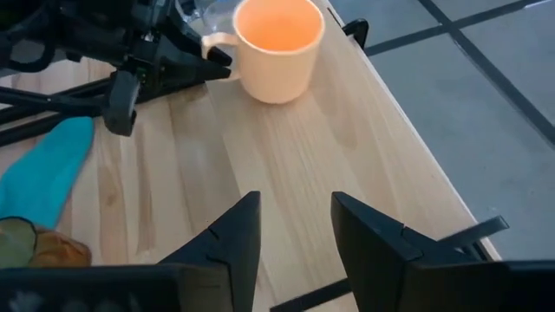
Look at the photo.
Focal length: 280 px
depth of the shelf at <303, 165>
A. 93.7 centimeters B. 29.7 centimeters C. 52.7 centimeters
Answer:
B
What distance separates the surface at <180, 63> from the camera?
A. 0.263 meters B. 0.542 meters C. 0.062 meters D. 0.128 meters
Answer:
A
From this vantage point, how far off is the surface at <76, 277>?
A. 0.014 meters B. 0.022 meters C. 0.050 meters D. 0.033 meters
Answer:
D
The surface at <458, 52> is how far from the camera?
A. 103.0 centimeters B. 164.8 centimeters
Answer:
B
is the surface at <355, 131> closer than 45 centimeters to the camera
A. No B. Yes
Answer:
B
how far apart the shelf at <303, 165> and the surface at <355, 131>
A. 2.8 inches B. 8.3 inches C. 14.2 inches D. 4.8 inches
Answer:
A
